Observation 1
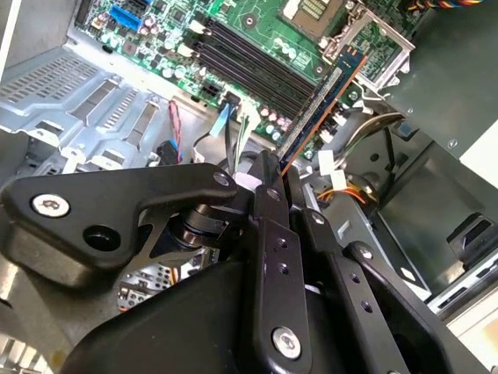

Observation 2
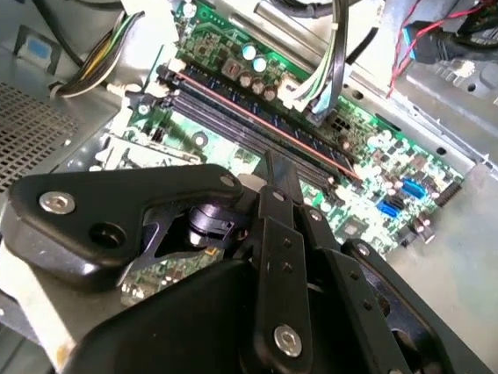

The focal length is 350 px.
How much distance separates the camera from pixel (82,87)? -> 22.7cm
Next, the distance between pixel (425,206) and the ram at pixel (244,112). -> 17.6cm
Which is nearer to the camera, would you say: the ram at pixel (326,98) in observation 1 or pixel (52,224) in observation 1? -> Pixel (52,224) in observation 1
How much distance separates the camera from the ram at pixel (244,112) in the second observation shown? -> 21.2cm
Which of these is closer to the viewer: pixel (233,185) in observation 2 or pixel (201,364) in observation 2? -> Pixel (201,364) in observation 2
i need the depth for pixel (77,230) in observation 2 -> 6.7cm
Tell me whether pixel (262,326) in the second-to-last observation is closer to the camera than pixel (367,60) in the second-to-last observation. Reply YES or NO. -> YES
